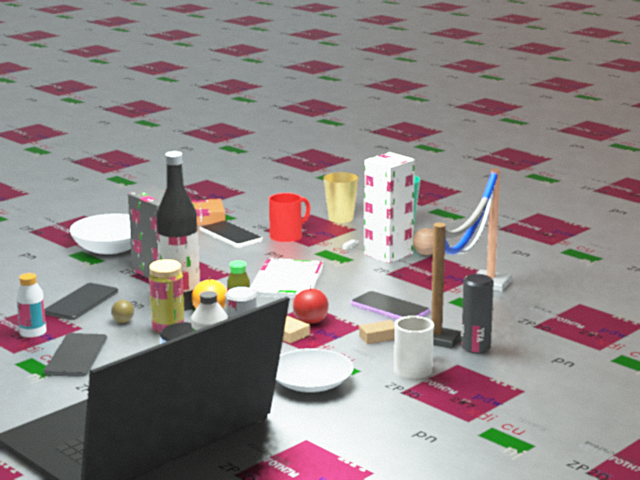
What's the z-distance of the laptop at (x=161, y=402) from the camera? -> 1.90 metres
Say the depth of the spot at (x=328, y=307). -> 2.45 metres
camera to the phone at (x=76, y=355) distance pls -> 2.31 metres
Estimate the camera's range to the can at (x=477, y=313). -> 2.30 metres
